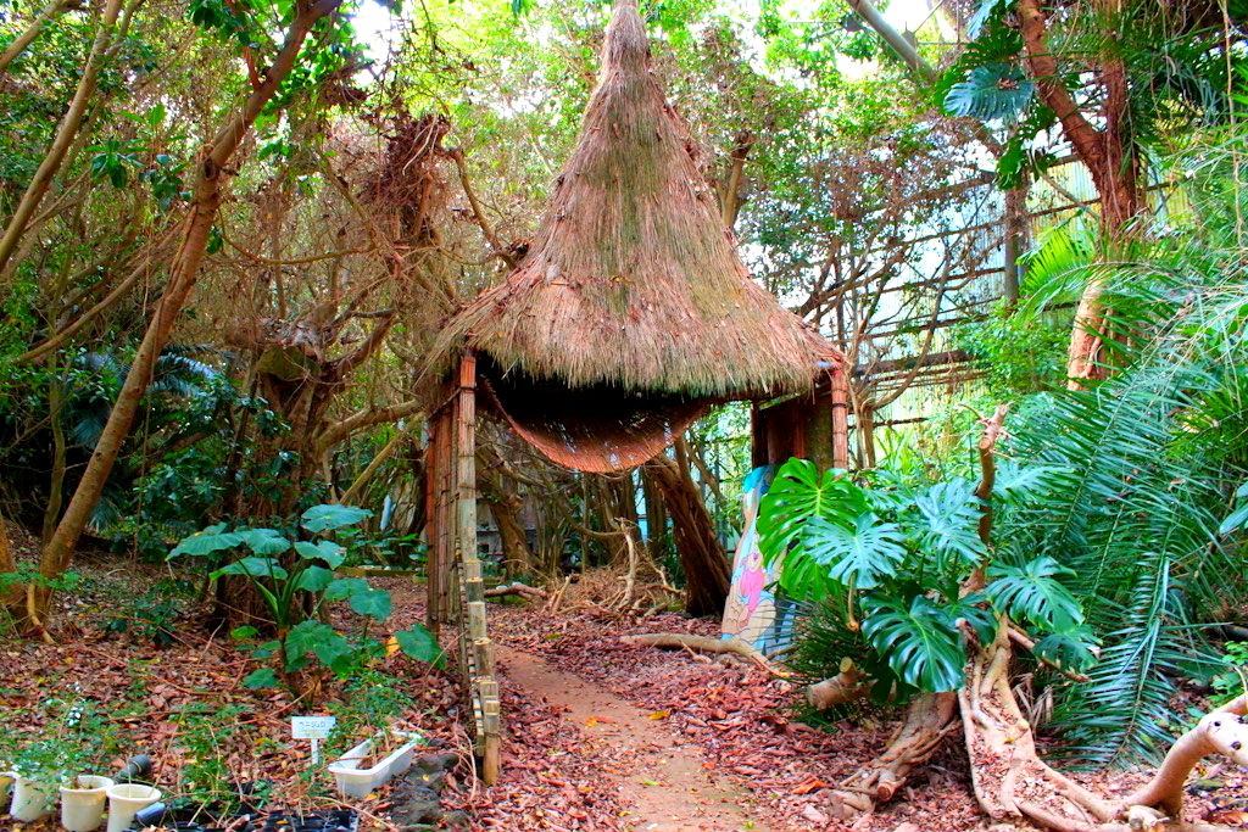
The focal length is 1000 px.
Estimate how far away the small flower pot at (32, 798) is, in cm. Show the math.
Opposite edges: (27, 778), (27, 823)
Real size ≈ 14.9 cm
Apparent size = 823 - 778 = 45 px
Depth = focal length × real size / apparent size = 1000 × 14.9 / 45 = 331.1 cm
